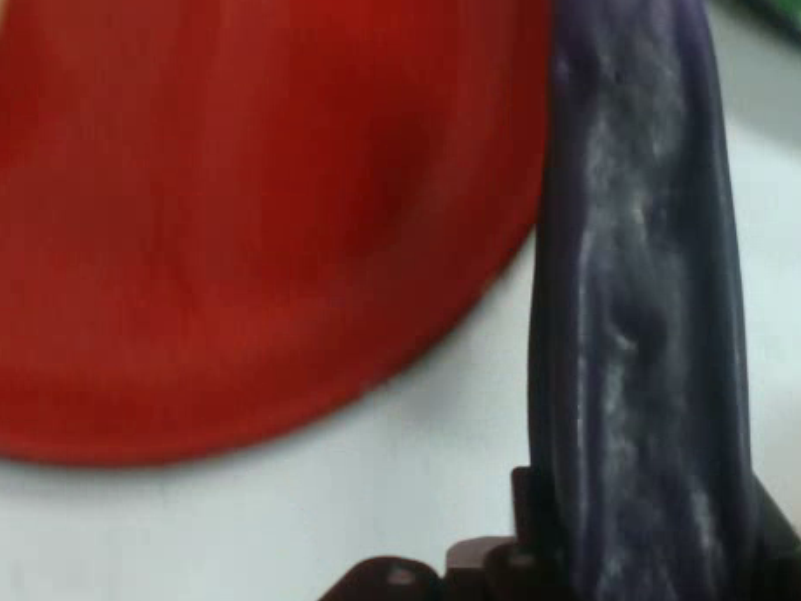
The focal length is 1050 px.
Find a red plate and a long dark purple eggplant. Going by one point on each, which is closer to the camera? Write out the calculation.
Red plate: at (238, 159), depth ≈ 29.5 cm
Long dark purple eggplant: at (637, 318), depth ≈ 15.5 cm
Depths: 15.5 < 29.5
Answer: long dark purple eggplant
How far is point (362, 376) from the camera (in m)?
0.270
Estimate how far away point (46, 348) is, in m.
0.292
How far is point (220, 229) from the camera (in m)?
0.295
